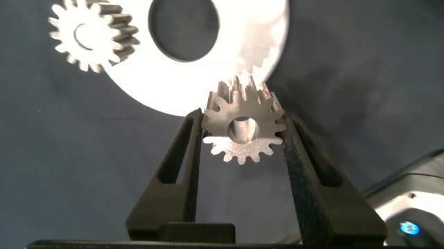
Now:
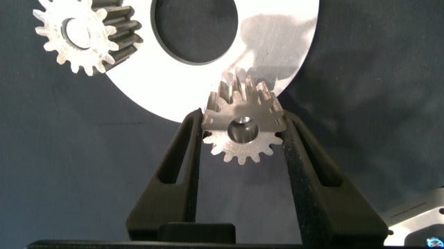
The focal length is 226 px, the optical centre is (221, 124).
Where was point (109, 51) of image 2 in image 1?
[114, 50]
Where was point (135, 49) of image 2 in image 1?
[133, 50]
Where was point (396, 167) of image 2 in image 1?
[364, 152]
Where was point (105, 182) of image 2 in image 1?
[103, 176]
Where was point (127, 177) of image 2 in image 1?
[124, 170]
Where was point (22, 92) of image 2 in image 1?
[28, 91]
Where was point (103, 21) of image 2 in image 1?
[109, 25]
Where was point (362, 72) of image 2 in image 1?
[327, 68]
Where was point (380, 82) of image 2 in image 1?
[343, 76]
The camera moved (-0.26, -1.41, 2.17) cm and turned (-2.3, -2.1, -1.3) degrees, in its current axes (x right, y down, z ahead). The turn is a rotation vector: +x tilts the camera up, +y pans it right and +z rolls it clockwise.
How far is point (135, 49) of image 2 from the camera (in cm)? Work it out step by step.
Same point in image 1: (133, 50)
Lens distortion: small
Without the rotation = (133, 50) rotated by (2.3, 2.1, 1.3) degrees = (143, 39)
Parallax in y = 39 - 49 = -10 px
Pixels from centre = 39 - 124 = -85 px
Depth = (focal length × move down - pixels from centre × move ahead) / parallax = (226 × (-1.41) - (-85) × 2.17) / (-10) = (-318.66 - (-184.45)) / (-10) = -134.21 / (-10) = 13.4 cm
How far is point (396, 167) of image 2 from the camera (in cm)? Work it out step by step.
Same point in image 1: (364, 152)
Lens distortion: small
Without the rotation = (364, 152) rotated by (2.3, 2.1, 1.3) degrees = (375, 147)
Parallax in x = 375 - 396 = -21 px
Pixels from centre = 375 - 221 = 154 px
Depth = (focal length × move right - pixels from centre × move ahead) / parallax = (226 × (-0.26) - 154 × 2.17) / (-21) = (-58.76 - 334.18) / (-21) = -392.94 / (-21) = 18.7 cm
